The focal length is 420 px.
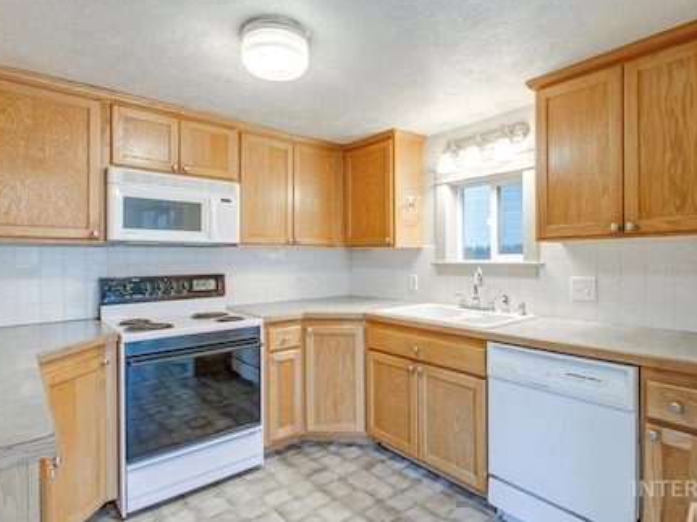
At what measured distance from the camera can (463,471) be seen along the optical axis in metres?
2.28

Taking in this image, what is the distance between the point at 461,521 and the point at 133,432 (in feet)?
5.30

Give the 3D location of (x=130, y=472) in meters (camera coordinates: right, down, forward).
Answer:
(-1.06, 1.01, 2.01)

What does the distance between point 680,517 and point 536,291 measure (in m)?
1.18

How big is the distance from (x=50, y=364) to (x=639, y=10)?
2630 millimetres

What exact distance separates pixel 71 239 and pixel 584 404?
2.47 meters

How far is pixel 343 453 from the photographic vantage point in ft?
8.99

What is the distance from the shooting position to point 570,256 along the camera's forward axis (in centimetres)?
243

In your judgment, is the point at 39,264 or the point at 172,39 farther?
the point at 39,264

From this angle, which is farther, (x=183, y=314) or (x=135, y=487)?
(x=183, y=314)

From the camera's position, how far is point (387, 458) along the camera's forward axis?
270 cm

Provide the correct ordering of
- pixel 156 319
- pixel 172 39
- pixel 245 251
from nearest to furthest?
1. pixel 172 39
2. pixel 156 319
3. pixel 245 251

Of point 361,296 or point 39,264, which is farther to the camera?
point 361,296

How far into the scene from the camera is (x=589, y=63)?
6.43ft

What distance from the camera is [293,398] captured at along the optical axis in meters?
2.74

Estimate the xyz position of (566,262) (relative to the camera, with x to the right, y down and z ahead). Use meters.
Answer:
(1.19, 0.00, 2.44)

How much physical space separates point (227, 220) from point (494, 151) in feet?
5.74

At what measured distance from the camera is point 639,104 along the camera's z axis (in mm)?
1862

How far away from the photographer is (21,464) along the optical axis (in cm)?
83

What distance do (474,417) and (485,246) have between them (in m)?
1.18

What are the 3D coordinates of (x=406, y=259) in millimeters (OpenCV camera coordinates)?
(429, -27, 3306)

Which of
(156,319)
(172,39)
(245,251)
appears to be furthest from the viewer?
(245,251)

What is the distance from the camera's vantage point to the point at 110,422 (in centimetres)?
200
